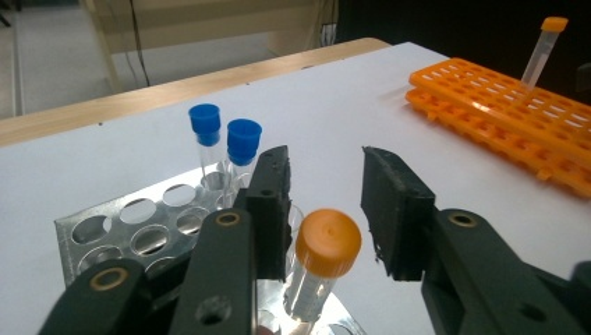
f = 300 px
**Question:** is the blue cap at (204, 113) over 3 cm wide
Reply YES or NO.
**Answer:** NO.

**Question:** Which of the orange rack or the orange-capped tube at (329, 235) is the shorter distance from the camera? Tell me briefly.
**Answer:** The orange-capped tube is closest.

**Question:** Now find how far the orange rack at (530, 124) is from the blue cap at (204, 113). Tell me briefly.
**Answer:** roughly 34.9 cm

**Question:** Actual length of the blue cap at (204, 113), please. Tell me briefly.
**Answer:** Somewhere around 2.2 cm.

